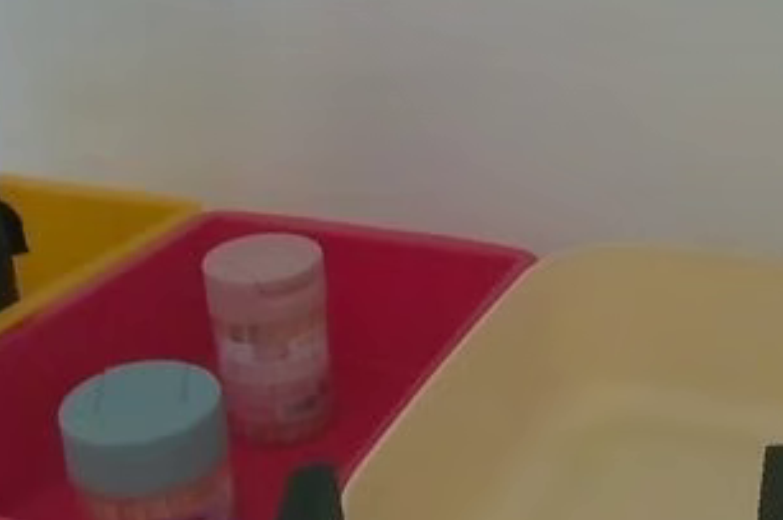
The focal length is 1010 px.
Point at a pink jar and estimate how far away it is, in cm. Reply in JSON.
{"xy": [266, 279], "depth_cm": 39.9}
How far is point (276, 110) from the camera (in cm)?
55.0
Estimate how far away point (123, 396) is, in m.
0.32
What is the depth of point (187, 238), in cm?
47.2
